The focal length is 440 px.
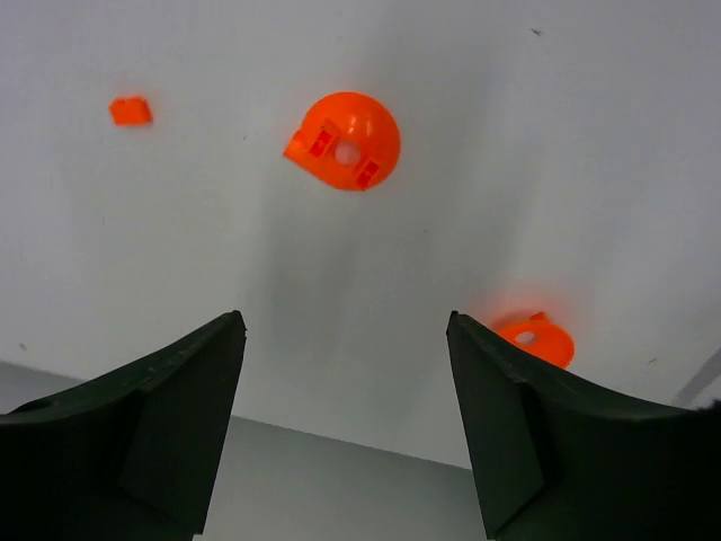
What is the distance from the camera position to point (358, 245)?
24.0 centimetres

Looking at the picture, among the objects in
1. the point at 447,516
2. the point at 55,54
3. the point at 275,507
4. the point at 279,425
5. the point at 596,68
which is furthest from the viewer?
the point at 447,516

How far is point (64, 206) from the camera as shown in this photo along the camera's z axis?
0.25 meters

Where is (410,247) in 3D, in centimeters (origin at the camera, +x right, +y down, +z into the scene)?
(2.5, -1.3, 23.7)

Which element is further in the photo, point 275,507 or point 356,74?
point 275,507

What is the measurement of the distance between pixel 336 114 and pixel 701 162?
161 mm

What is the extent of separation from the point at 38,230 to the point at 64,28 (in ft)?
0.41

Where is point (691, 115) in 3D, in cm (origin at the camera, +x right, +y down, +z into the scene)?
(13.5, -6.4, 18.1)

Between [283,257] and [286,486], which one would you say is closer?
[283,257]

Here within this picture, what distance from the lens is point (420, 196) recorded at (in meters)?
0.22

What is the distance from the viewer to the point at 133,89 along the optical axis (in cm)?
20.3

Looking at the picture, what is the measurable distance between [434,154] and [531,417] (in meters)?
0.15

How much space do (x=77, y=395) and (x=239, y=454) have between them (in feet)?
1.10

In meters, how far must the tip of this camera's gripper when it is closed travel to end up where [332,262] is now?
0.10

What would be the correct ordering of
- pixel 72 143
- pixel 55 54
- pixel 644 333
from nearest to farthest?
pixel 55 54 → pixel 72 143 → pixel 644 333

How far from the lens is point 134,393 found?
0.08m

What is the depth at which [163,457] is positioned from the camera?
92mm

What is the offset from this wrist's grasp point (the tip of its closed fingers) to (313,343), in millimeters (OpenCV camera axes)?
(-27, 29, 140)

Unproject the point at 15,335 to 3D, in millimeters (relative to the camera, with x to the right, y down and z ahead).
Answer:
(-258, 47, 322)

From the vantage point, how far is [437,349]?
0.916 ft

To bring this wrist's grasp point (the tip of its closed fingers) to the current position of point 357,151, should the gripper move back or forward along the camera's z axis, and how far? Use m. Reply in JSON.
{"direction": "forward", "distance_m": 0.048}

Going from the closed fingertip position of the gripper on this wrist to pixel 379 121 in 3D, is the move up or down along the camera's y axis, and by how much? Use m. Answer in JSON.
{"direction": "up", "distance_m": 0.085}

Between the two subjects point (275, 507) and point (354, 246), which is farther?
point (275, 507)

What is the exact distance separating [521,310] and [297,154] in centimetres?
15.1

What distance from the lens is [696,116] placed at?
18.1 centimetres

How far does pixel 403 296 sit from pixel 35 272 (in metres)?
0.24

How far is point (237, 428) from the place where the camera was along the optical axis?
365mm
